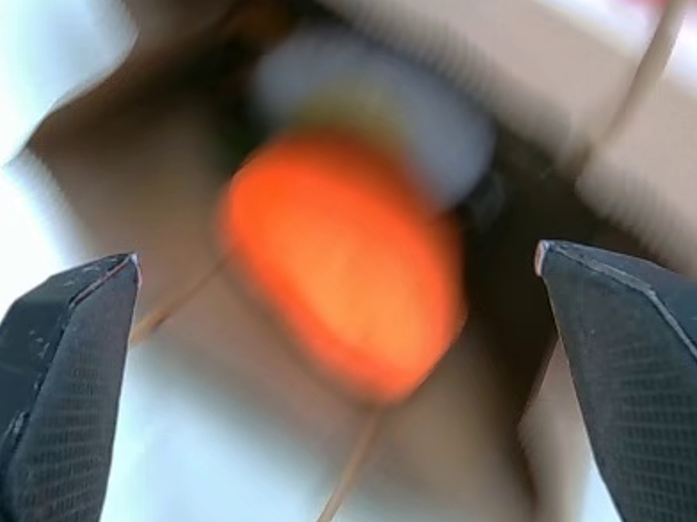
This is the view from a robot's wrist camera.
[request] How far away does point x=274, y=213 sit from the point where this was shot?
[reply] It's 21.0 centimeters away.
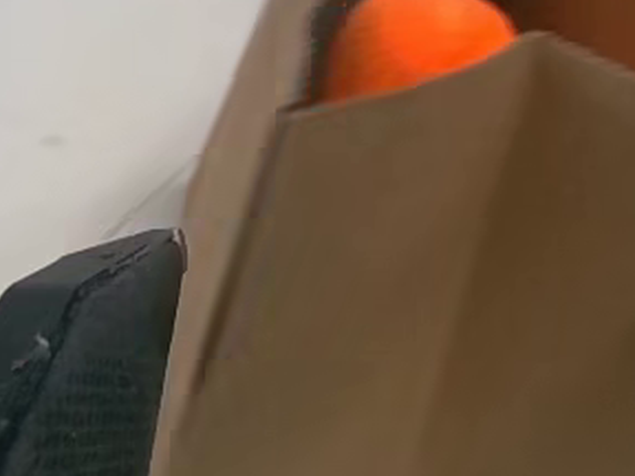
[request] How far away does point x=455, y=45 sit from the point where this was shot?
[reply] It's 17.5 centimeters away.
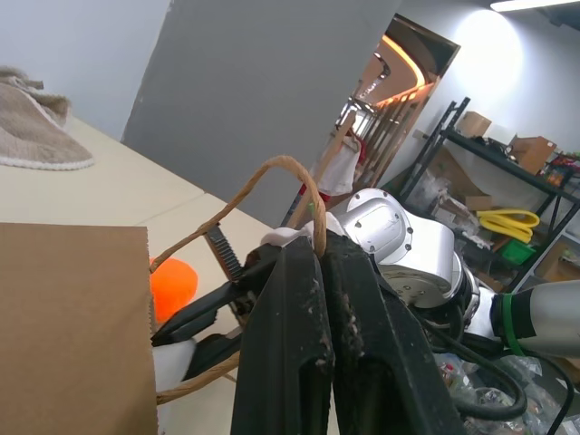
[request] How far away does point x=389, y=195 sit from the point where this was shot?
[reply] It's 27.1 centimeters away.
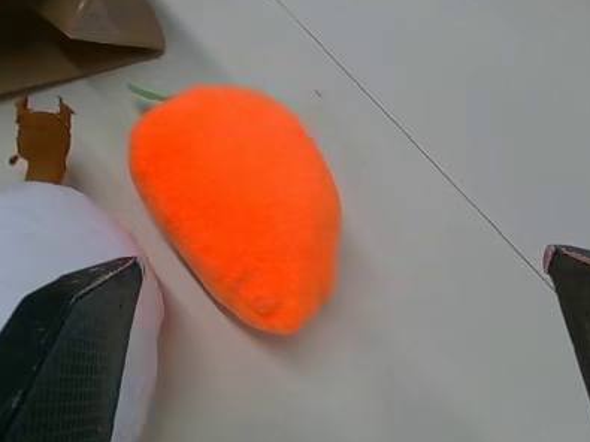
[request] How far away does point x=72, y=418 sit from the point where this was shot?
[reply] It's 7.3 centimeters away.
